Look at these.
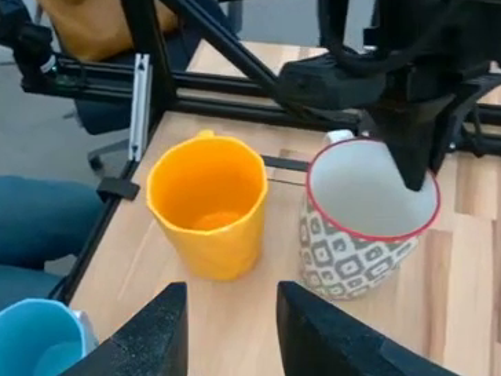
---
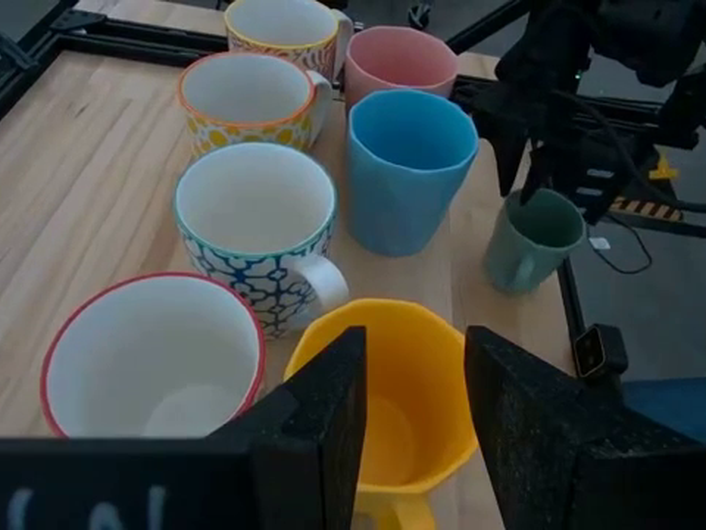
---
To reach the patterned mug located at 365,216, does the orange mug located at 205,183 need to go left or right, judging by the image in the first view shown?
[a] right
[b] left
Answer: a
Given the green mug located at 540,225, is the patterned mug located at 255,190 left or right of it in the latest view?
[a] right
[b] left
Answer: b
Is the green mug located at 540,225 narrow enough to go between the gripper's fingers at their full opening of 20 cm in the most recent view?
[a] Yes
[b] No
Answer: a
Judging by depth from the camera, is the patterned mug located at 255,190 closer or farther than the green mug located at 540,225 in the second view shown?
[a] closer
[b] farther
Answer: a
